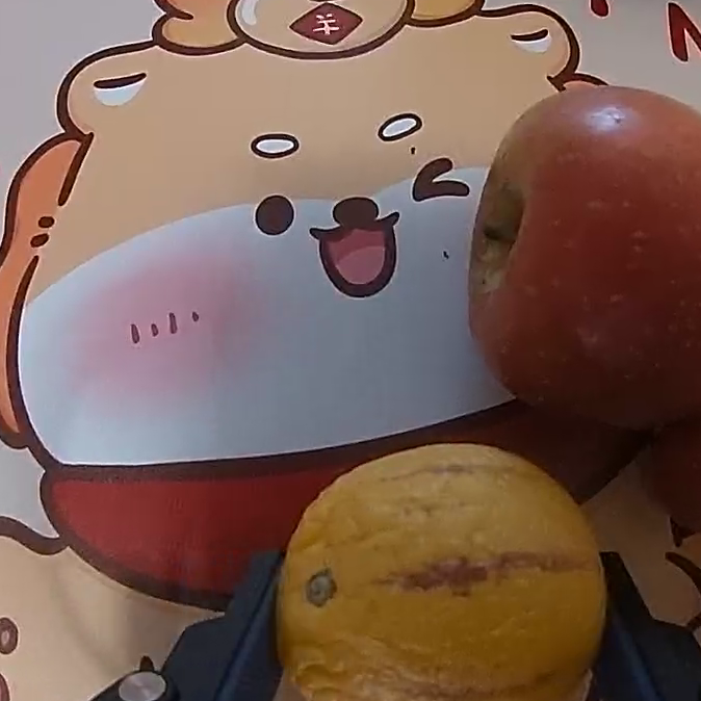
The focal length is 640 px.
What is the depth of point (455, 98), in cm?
15.7
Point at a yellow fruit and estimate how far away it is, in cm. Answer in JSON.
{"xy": [441, 595], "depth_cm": 8.0}
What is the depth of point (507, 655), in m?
0.080
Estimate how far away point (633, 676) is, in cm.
8.0
